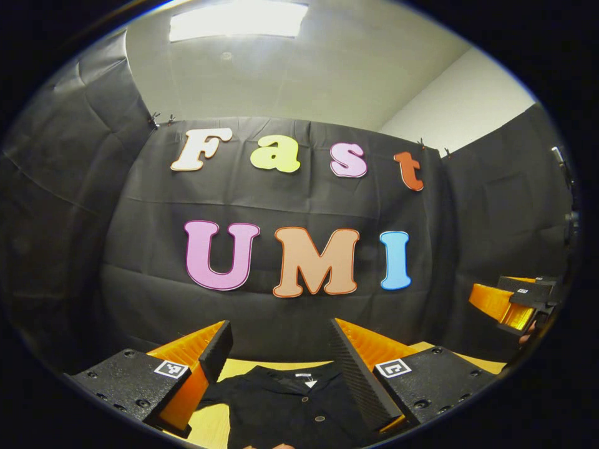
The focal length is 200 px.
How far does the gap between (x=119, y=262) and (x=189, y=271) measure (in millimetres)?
370

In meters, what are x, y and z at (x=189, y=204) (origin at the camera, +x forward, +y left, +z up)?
(0.741, 0.461, 0.100)

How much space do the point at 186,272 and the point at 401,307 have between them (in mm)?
885

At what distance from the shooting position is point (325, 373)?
480 millimetres

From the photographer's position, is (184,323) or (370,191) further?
(370,191)

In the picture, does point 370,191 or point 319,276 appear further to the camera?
point 370,191

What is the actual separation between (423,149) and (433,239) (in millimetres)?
641

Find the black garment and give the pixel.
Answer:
[288, 405]

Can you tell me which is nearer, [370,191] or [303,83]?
[370,191]

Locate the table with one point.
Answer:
(210,425)

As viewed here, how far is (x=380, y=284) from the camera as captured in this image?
2.321ft

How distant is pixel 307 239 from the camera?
2.343 ft

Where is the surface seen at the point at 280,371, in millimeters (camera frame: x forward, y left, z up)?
(490, 49, -562)

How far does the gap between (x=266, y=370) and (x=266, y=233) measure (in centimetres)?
56.5

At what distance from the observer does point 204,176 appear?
2.616 ft

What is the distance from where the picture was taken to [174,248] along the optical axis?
0.670m

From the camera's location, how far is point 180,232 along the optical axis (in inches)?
27.41

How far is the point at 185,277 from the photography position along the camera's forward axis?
640 mm

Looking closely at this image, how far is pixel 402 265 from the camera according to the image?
2.392ft
